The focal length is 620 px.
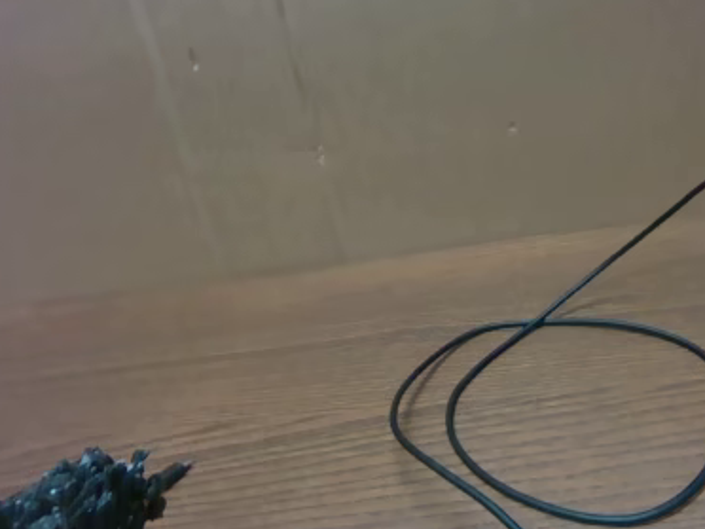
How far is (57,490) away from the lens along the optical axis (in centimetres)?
8.2

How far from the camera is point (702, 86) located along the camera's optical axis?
52.5cm

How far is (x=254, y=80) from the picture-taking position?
2.019ft

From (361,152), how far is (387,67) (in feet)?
0.289

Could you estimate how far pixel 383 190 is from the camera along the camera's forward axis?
2.078ft

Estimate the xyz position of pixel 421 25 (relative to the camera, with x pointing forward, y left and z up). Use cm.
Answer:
(56.0, -6.5, 22.0)

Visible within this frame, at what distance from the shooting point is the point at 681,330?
0.410 metres

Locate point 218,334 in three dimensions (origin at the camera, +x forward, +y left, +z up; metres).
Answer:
(0.591, 0.120, -0.064)

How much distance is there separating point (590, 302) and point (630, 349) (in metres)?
0.073

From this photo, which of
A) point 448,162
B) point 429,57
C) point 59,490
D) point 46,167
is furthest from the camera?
point 46,167

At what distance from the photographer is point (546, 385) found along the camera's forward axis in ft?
1.300

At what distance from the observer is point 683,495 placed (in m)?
0.289

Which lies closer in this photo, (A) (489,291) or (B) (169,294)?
(A) (489,291)

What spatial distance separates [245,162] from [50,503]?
59.2cm

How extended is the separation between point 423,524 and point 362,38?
0.431m

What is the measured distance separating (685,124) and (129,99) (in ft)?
1.789

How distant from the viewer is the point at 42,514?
0.257 feet

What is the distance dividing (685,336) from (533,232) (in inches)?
9.18

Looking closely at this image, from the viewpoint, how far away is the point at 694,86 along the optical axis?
0.526 metres

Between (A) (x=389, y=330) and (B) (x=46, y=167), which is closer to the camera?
(A) (x=389, y=330)

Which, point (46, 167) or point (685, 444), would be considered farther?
point (46, 167)

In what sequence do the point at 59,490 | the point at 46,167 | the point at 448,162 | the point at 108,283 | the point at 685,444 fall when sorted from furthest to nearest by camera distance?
the point at 108,283 → the point at 46,167 → the point at 448,162 → the point at 685,444 → the point at 59,490

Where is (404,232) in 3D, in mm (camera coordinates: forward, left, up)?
(648, -57, 34)
